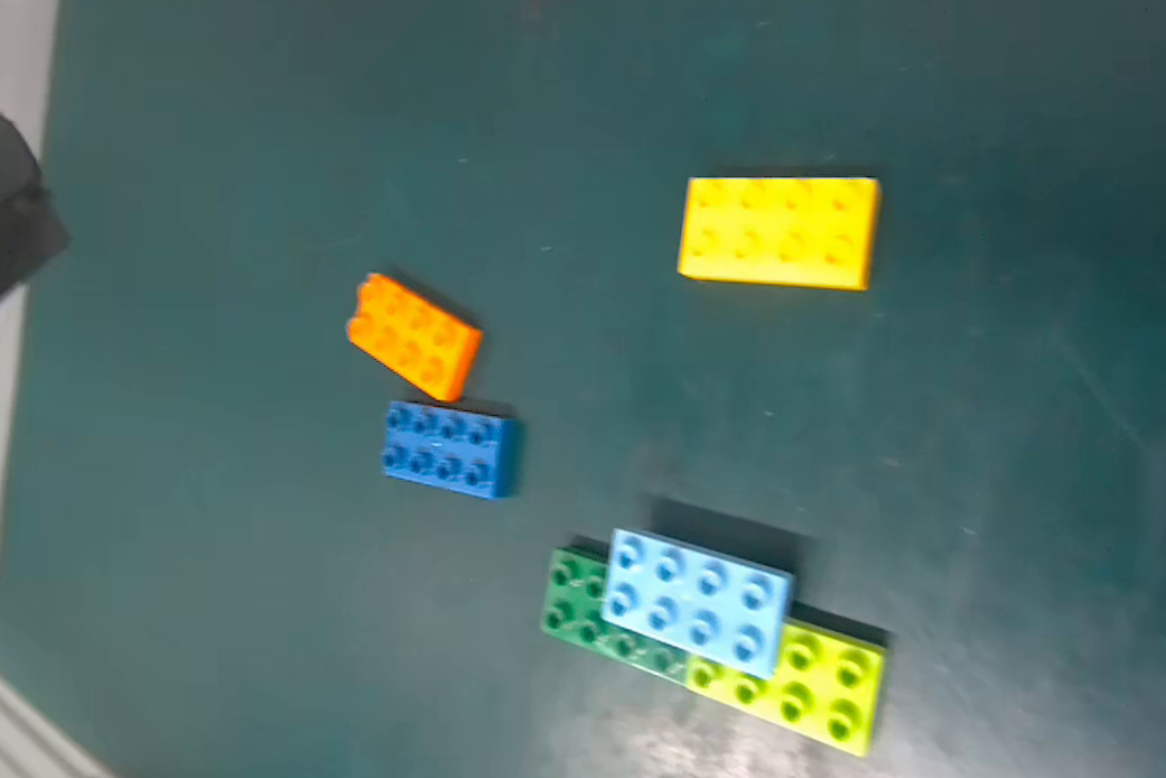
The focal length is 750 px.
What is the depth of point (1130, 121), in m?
0.22
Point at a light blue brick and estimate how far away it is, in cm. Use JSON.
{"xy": [697, 599], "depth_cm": 26.0}
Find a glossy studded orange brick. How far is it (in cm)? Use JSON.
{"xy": [399, 329], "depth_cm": 34.0}
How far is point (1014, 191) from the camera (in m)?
0.23
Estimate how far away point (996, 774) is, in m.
0.23
